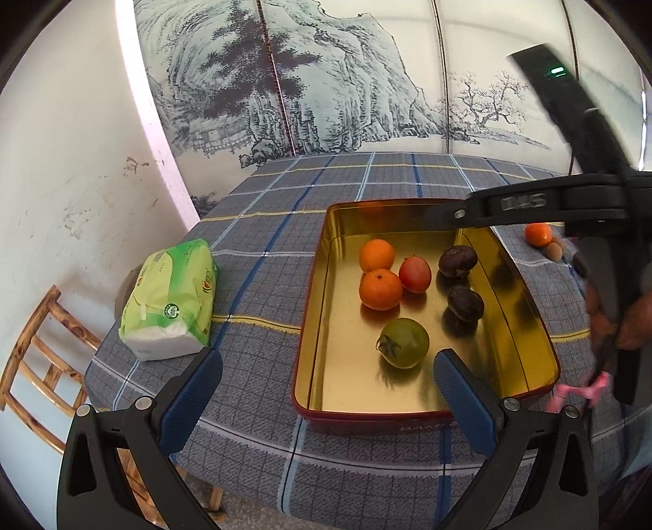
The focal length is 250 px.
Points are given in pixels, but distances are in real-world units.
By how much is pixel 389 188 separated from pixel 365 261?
237 mm

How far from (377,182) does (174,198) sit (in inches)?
35.43

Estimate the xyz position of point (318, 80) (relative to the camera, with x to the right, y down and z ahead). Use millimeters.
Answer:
(-25, -567, 562)

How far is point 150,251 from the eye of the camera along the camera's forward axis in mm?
812

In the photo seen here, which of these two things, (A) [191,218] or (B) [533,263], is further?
(A) [191,218]

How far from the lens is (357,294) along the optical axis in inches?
9.73

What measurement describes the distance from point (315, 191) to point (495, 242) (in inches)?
13.16

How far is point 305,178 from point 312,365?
436mm

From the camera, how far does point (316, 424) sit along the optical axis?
0.133 m

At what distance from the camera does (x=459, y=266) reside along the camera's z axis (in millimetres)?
220

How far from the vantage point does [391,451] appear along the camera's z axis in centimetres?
13.5

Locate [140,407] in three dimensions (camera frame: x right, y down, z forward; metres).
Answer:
(-0.061, 0.043, 0.056)

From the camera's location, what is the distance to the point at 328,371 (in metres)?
0.190

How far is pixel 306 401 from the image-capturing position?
144 millimetres

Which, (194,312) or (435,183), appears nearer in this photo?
(194,312)

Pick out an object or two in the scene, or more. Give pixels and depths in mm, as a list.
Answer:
- gold tin (525, 310): 154 mm
- red fruit (415, 274): 221 mm
- tabletop (261, 281): 283 mm
- green fruit (405, 344): 164 mm

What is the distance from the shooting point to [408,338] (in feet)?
0.541
